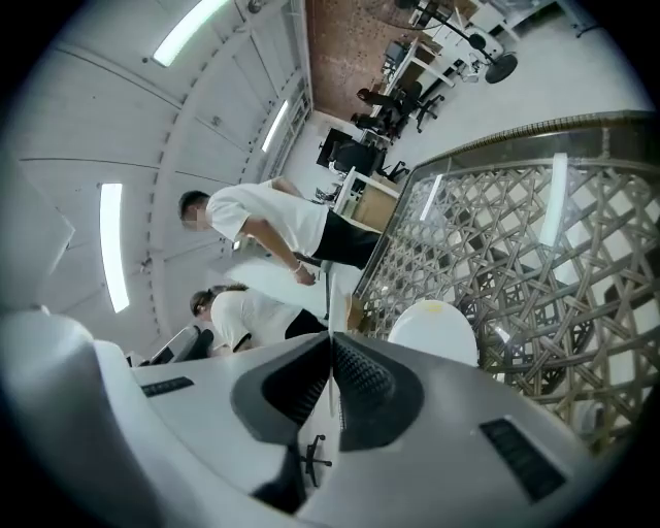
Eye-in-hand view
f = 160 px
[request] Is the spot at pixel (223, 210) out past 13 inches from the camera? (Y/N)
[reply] Y
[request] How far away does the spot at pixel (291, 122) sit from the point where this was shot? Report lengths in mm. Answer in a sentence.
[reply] The spot at pixel (291, 122) sits 3271 millimetres from the camera.
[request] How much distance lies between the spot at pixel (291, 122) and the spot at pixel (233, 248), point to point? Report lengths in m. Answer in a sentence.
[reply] As the crow flies, the spot at pixel (291, 122) to the spot at pixel (233, 248) is 3.541 metres.
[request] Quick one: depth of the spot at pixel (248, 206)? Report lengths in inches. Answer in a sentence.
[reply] The depth of the spot at pixel (248, 206) is 25.3 inches.
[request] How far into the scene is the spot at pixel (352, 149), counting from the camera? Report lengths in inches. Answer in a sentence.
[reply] Looking through the camera, the spot at pixel (352, 149) is about 85.9 inches away.
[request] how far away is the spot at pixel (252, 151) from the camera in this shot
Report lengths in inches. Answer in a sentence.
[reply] The spot at pixel (252, 151) lies at roughly 108.4 inches from the camera.
